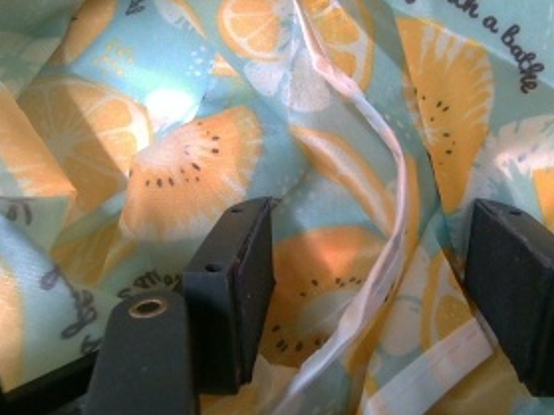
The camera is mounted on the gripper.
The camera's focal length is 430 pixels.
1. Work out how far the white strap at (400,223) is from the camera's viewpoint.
8.8 centimeters
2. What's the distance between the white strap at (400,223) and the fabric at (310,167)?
2.5 centimeters
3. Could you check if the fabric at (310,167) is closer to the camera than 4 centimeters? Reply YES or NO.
NO
